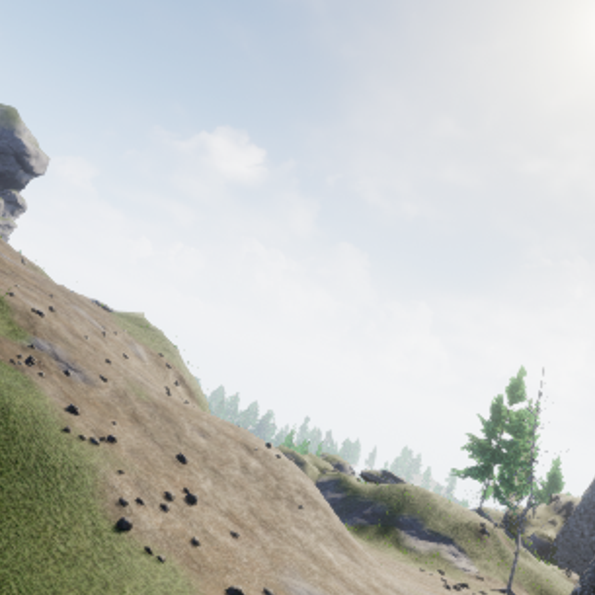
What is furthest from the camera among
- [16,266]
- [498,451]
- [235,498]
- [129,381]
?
[498,451]

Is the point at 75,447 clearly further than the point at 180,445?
No

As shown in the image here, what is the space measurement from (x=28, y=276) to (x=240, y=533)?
1724 centimetres

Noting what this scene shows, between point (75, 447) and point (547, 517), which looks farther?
point (547, 517)

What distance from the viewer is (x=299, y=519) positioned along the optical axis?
1766 centimetres

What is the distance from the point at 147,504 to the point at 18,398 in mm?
3686

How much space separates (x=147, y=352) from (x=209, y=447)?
9750 mm

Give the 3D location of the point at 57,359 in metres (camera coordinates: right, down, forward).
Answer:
(-6.77, 1.64, 18.25)

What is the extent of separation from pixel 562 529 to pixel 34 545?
44418mm

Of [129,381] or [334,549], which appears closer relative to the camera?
[334,549]

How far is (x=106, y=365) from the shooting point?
66.5 feet

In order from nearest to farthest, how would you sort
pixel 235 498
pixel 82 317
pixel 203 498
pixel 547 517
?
1. pixel 203 498
2. pixel 235 498
3. pixel 82 317
4. pixel 547 517

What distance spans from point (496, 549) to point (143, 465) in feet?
70.1

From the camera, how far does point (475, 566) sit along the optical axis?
2821 cm

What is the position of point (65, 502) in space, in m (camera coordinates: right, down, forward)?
(-4.16, 3.59, 11.93)

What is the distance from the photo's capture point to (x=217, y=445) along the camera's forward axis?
18892mm

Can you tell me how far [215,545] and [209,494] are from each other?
2260mm

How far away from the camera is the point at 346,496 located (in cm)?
3525

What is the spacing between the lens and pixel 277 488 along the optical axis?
1851cm

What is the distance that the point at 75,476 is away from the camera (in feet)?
41.9

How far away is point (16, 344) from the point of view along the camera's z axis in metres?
17.8

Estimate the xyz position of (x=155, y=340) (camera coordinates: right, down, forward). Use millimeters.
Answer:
(-6603, 1803, 29785)

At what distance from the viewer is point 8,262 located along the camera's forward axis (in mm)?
27607
